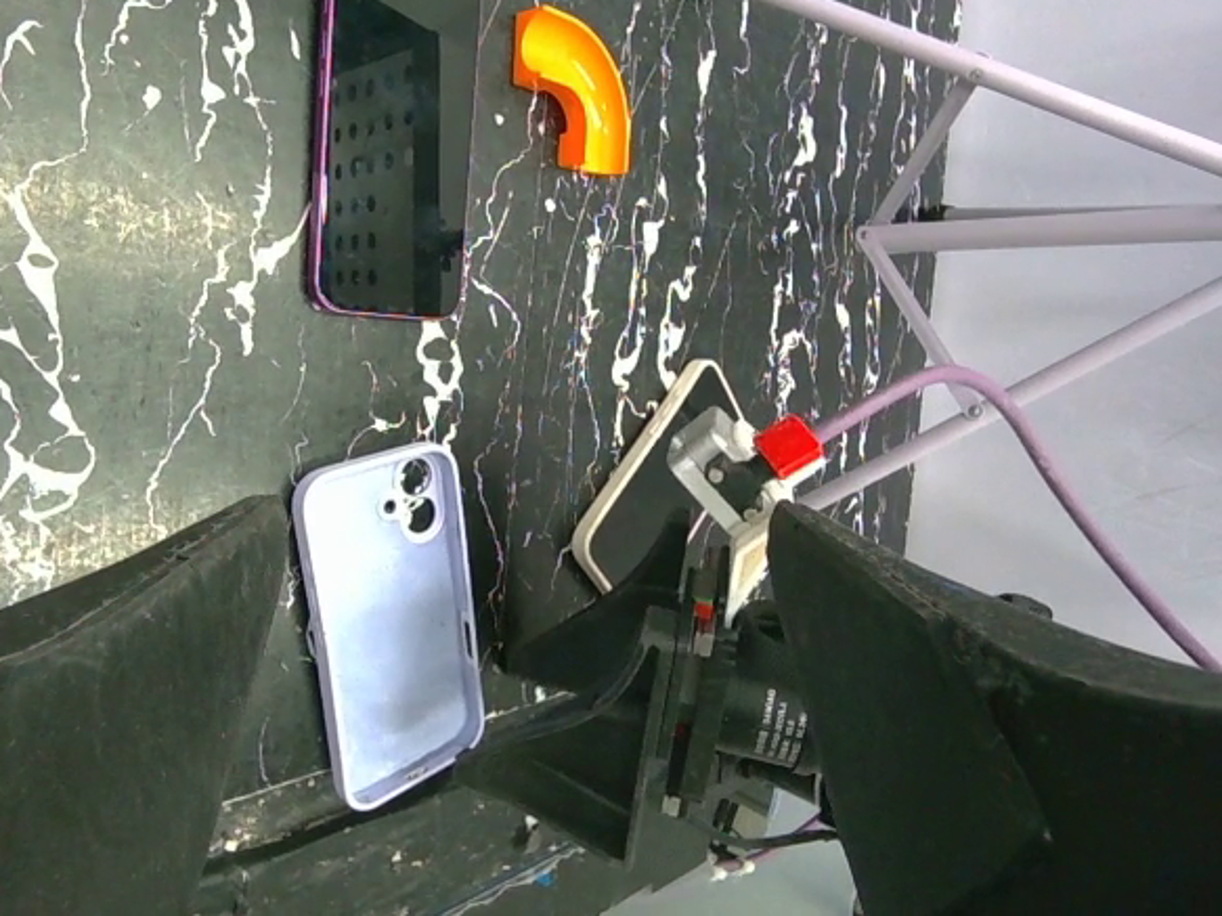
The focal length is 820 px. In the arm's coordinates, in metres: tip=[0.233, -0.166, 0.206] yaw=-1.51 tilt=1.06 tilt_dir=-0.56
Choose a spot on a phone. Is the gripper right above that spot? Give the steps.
Phone: pixel (399, 26)
Going straight down, the gripper lands at: (135, 439)
Gap right in the picture: about 0.099 m
Gap up in the picture: about 0.159 m
Picture right, in the arm's axes = (cos(yaw), sin(yaw)) = (cos(-1.51), sin(-1.51)) = (0.061, -0.998)
Picture up, in the arm's axes = (-sin(yaw), cos(yaw)) = (0.998, 0.061)
Move = gap right * picture right + gap up * picture up = 0.099 * (0.061, -0.998) + 0.159 * (0.998, 0.061) = (0.165, -0.089) m
Target = tip + move = (0.233, -0.166) + (0.165, -0.089) = (0.398, -0.255) m
Length of the move = sqrt(0.165^2 + (-0.089)^2) = 0.187 m
Lined up (within 0.02 m)? 0.187 >= 0.02, so no
